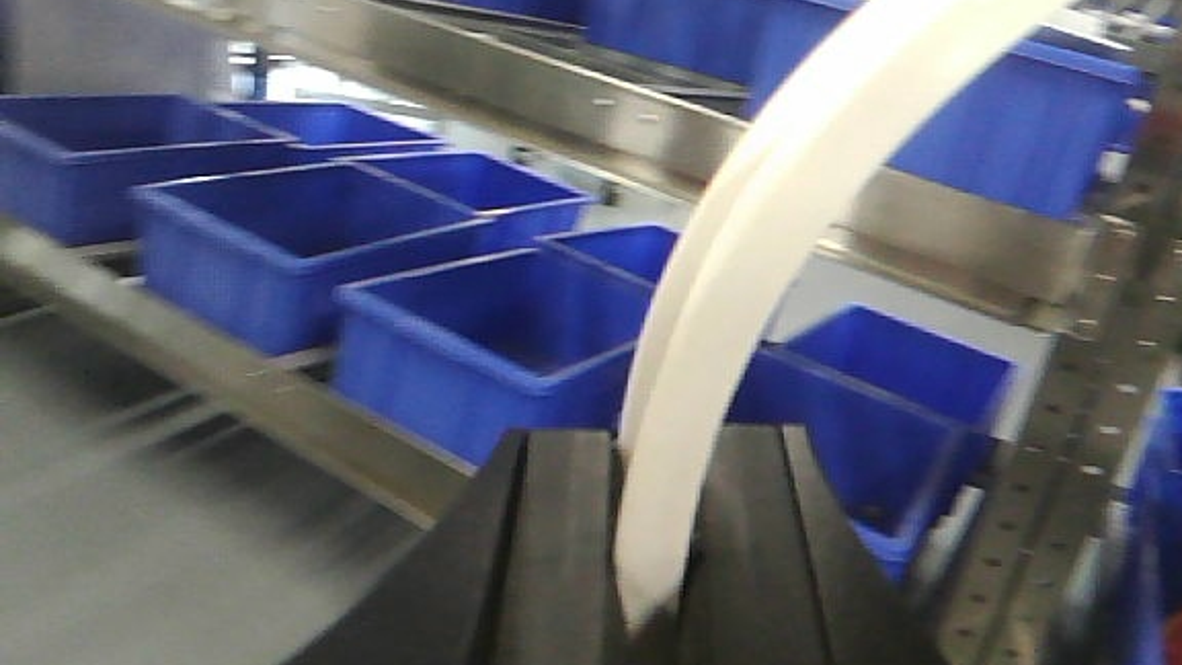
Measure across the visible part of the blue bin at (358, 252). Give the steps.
True span: about 57.1 cm
Endpoints: (146, 278), (479, 238)
Apparent span = sqrt((479 - 146)^2 + (278 - 238)^2) = 335 px
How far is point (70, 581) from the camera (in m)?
1.52
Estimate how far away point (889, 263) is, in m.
0.99
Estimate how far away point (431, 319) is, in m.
1.65
